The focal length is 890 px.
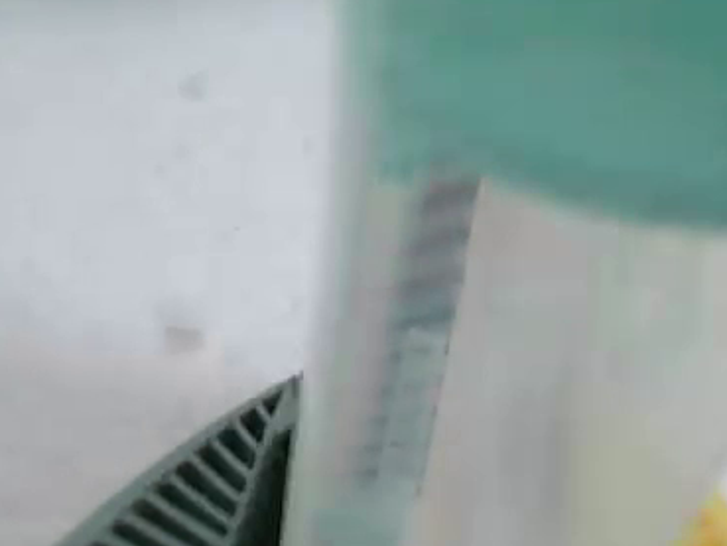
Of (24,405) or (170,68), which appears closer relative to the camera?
(24,405)

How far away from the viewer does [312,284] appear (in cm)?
29.7

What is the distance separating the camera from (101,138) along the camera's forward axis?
13.28 inches

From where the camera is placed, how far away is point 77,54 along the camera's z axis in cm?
37.1

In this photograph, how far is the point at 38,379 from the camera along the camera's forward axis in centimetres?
26.4

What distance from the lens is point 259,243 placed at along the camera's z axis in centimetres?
30.8

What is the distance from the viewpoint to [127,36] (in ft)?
1.26

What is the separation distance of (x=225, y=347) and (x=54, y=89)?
0.15m

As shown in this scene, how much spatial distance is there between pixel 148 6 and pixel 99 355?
197mm

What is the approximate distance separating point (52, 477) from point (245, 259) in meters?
0.09

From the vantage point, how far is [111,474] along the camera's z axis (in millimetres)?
245

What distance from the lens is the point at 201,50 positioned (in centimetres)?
38.1

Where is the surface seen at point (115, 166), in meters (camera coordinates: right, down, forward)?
(-0.092, -0.039, 0.328)

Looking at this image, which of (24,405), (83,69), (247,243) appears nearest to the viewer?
(24,405)

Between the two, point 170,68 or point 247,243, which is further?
point 170,68

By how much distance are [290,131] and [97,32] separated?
10.5 cm

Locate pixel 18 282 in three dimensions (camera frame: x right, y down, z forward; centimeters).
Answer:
(-11.1, 0.3, 28.7)

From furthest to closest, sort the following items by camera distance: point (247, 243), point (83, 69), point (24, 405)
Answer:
1. point (83, 69)
2. point (247, 243)
3. point (24, 405)

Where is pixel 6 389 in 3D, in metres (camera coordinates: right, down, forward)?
(-0.103, 0.033, 0.261)

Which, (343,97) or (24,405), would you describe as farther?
(343,97)

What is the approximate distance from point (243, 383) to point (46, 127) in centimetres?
14.2

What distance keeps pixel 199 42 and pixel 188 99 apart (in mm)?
42

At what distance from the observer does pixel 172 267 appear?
0.976ft
